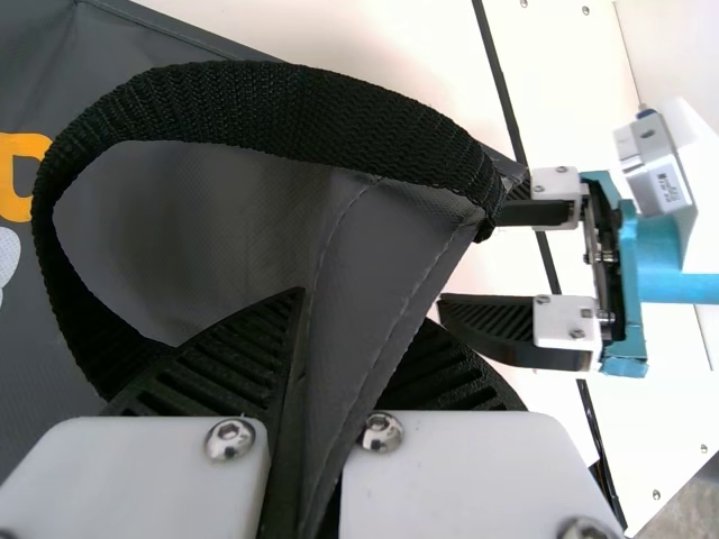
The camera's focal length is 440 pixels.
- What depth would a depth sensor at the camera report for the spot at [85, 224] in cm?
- Roughly 28.3 centimetres
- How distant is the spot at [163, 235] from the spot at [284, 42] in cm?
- Roughly 20.4 centimetres
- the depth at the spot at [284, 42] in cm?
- Roughly 38.3 centimetres
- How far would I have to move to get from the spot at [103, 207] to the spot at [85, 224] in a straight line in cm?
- Roughly 1.6 centimetres
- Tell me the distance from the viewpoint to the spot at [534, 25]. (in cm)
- Roughly 55.7 centimetres
